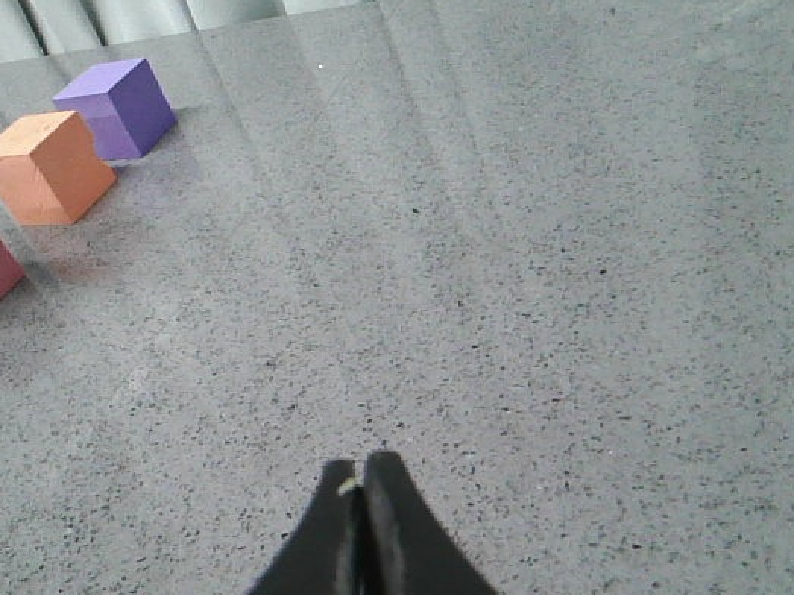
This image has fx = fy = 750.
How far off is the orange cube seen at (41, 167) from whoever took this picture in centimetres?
53.6 centimetres
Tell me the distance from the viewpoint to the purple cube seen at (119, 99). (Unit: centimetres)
59.5 centimetres
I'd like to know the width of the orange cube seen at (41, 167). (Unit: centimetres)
8.2 centimetres
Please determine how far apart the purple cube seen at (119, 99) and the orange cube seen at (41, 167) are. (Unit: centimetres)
9.5 centimetres
